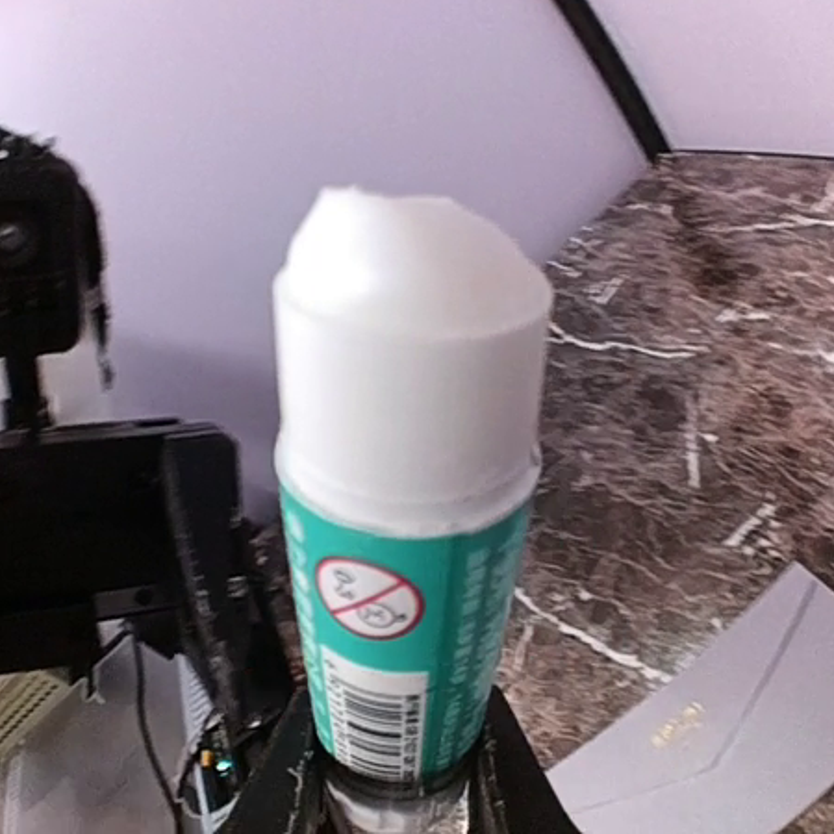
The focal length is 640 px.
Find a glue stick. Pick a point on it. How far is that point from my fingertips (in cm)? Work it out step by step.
Where the fingertips would meet: pixel (396, 712), depth: about 9.4 cm
Glue stick: pixel (414, 310), depth: about 4.1 cm
Ahead = object depth - fingertip depth = 4.1 - 9.4 = -5.3 cm
Right of the fingertips: about 0.1 cm
Down from the fingertips: about -5.7 cm
Distance = sqrt(ahead^2 + right^2 + down^2) = sqrt((-5.3)^2 + 0.1^2 + (-5.7)^2) = 7.8 cm
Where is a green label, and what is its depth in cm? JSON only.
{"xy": [401, 619], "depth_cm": 5.2}
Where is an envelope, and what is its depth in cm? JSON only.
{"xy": [801, 686], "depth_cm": 25.0}
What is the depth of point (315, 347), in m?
0.044
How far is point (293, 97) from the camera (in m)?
0.609
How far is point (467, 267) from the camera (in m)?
0.043
